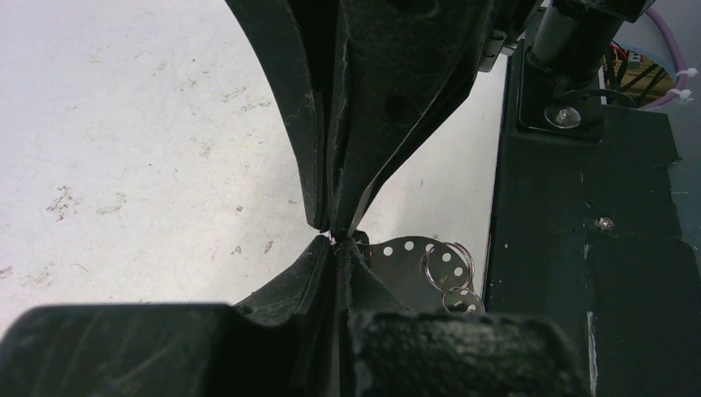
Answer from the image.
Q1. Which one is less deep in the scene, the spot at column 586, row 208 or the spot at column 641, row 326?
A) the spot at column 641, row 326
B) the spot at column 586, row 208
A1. A)

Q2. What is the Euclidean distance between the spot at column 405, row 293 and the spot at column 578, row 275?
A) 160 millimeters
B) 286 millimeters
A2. A)

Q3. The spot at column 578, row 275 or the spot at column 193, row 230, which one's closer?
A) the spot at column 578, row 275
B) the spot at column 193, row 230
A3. A)

